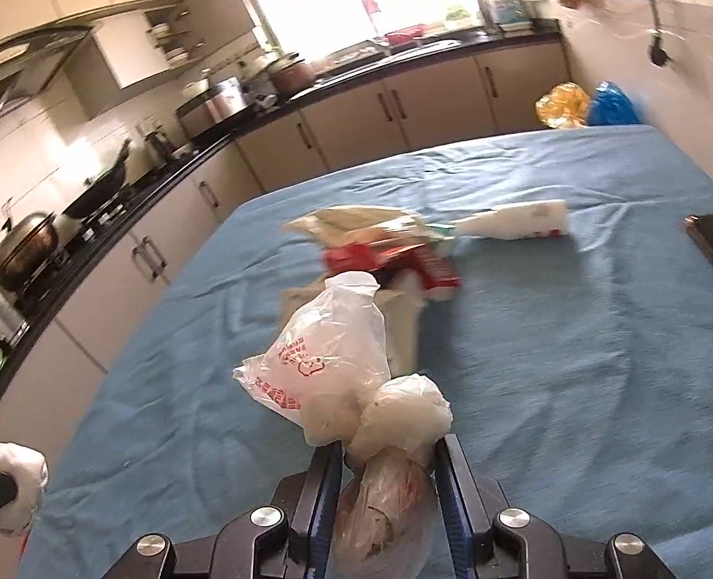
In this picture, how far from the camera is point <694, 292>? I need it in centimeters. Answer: 18.7 cm, roughly.
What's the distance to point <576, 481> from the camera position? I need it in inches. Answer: 5.6 in.
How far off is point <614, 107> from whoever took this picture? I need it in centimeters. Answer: I'd estimate 64.0 cm.
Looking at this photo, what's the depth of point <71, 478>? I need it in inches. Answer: Roughly 11.3 in from the viewpoint.
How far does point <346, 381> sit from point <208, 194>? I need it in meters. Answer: It comes to 1.521 m.
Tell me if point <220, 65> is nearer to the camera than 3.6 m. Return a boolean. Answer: true
